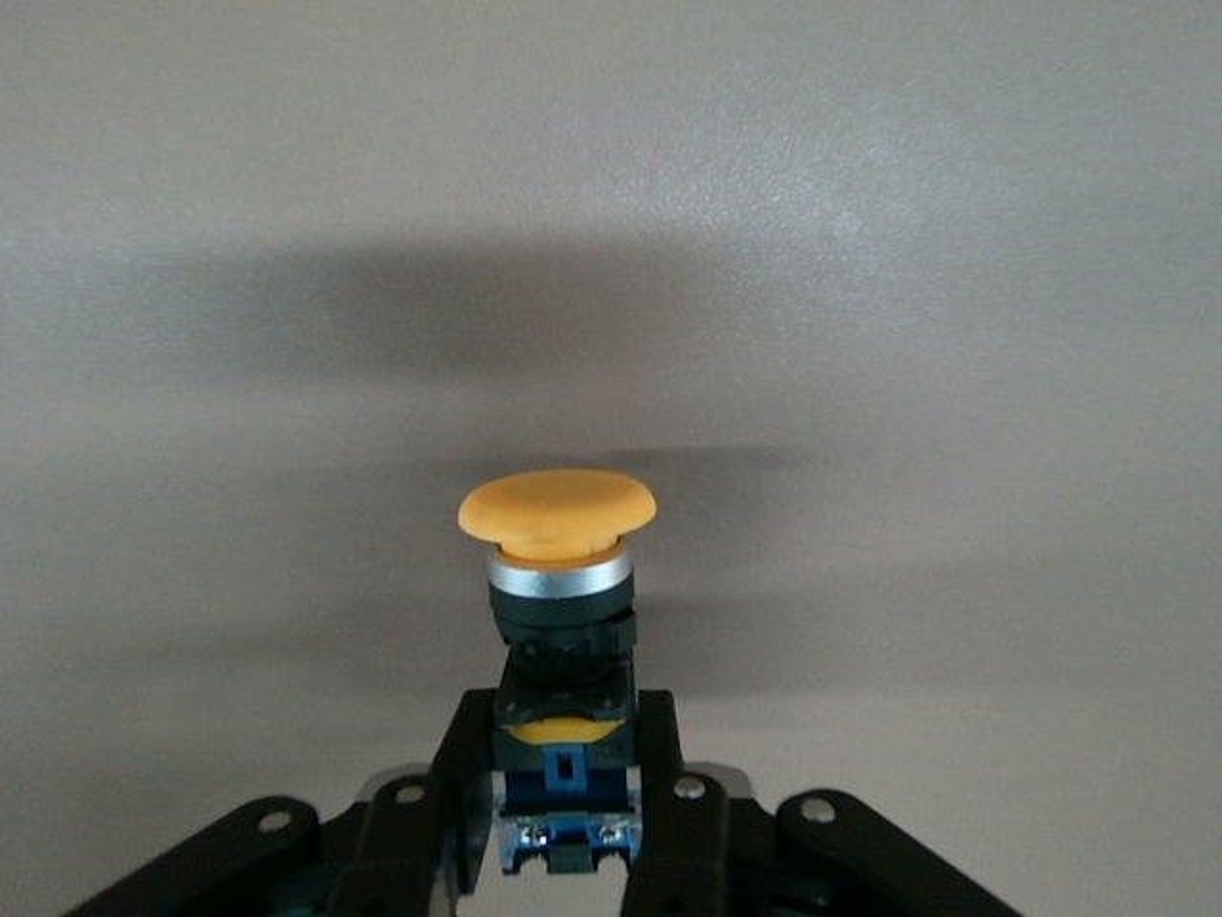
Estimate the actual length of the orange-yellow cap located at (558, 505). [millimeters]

Tip to tip, the orange-yellow cap located at (558, 505) measures about 39mm.

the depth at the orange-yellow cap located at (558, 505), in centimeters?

In this image, the depth of the orange-yellow cap located at (558, 505) is roughly 14.4cm.

